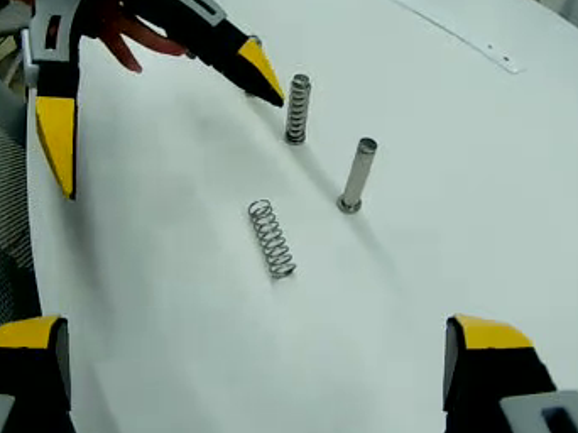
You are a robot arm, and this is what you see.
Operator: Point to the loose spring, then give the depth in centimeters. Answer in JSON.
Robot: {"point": [269, 239], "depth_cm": 22.3}
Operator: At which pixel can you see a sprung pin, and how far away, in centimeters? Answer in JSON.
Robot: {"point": [298, 109], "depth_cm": 25.8}
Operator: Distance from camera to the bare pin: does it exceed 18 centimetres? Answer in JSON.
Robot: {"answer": true}
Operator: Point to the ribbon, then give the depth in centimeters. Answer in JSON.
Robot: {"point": null, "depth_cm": null}
